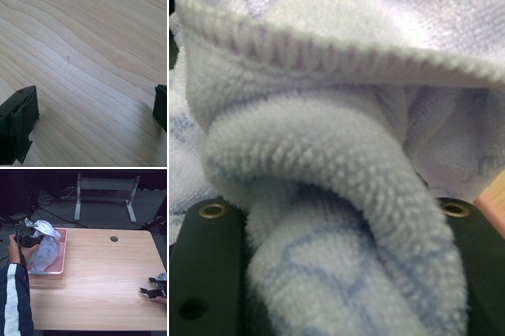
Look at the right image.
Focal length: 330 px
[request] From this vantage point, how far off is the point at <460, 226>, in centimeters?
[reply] 8.1 cm.
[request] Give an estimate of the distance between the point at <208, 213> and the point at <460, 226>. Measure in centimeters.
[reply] 6.1 cm.
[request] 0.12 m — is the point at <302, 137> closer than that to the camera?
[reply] Yep.
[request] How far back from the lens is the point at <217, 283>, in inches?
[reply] 2.3 in.
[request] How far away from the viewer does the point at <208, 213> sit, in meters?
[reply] 0.080 m.
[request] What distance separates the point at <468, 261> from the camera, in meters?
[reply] 0.069 m.
